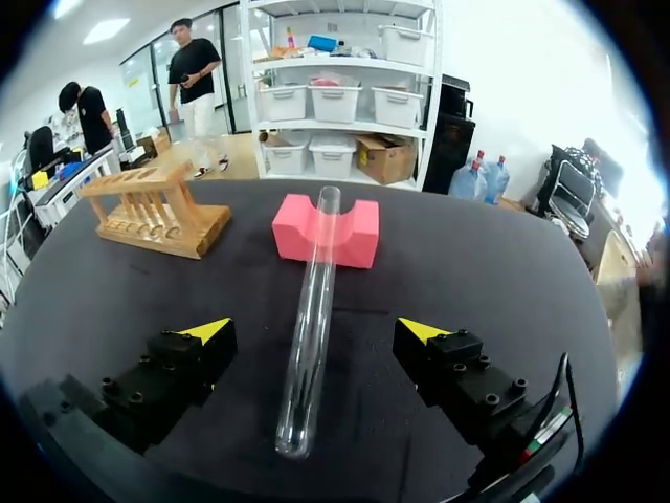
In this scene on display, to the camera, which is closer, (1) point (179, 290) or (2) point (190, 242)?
(1) point (179, 290)

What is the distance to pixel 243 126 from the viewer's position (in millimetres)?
3114

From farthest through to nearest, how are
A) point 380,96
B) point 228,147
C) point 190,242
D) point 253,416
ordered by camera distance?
1. point 228,147
2. point 380,96
3. point 190,242
4. point 253,416

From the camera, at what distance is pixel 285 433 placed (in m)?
0.079

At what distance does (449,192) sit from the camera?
52.63 inches

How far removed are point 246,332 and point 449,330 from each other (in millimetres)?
146

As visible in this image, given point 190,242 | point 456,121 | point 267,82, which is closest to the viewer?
point 190,242

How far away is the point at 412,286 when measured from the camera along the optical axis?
0.543ft

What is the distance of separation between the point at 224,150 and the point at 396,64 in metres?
2.385

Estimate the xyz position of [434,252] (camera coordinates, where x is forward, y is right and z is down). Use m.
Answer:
(0.193, 0.108, 0.007)

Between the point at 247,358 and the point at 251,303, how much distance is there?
0.044 meters

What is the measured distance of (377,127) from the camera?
3.821 ft

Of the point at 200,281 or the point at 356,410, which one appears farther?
the point at 200,281

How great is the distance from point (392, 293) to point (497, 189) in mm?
2009

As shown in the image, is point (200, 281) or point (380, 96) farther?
point (380, 96)

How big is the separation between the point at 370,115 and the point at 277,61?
70.1 centimetres

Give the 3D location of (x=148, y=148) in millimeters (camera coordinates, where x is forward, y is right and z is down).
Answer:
(2670, -2998, -1659)

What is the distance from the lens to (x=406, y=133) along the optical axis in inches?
45.68

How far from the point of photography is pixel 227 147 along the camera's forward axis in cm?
262.1

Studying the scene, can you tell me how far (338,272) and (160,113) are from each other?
4.815 m

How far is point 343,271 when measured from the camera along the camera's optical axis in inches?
7.01

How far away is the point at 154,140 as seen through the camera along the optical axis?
8.786ft

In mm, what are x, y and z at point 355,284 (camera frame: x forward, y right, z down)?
(169, 26, 31)
